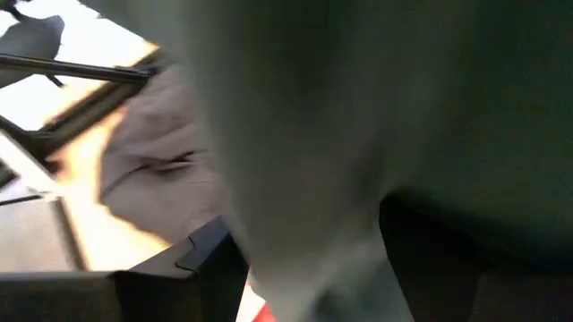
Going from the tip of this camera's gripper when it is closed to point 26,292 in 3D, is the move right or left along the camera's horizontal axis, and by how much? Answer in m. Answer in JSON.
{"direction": "left", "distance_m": 0.042}

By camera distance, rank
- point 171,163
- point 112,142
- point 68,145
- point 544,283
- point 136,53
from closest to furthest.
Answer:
point 544,283 < point 171,163 < point 112,142 < point 68,145 < point 136,53

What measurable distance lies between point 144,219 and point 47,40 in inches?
52.76

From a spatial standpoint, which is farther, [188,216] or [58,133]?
[58,133]

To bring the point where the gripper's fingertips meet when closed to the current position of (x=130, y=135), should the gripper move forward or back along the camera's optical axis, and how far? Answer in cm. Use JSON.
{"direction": "forward", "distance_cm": 25.1}

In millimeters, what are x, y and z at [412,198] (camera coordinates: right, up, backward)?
(38, -11, -92)

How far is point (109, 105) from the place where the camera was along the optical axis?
0.56 metres

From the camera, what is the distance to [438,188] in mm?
85

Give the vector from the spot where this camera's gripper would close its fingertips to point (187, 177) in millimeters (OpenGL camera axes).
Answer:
(-130, 1, -222)

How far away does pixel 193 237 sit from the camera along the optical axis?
0.243 ft

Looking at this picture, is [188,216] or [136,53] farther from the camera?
[136,53]

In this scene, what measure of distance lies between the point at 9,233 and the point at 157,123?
1.159 ft

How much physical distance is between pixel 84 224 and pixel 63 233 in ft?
0.12

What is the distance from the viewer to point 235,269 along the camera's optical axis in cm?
8.1

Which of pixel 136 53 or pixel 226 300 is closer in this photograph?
pixel 226 300

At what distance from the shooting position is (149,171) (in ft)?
1.22

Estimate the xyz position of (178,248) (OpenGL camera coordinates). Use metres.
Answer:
(-0.027, -0.020, -0.068)

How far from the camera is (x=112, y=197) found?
0.35 meters

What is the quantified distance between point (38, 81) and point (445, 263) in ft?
2.92

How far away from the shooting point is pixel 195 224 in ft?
0.98

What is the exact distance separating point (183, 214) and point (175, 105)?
0.13m

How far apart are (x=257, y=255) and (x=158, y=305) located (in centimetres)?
5.9

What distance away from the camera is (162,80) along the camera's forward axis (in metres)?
0.51

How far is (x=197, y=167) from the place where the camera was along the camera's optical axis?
33.7 cm

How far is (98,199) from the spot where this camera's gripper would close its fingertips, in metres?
0.35

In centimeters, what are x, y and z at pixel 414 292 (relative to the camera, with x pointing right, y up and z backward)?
(3.5, -3.7, -8.2)

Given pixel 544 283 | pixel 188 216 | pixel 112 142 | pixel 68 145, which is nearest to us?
pixel 544 283
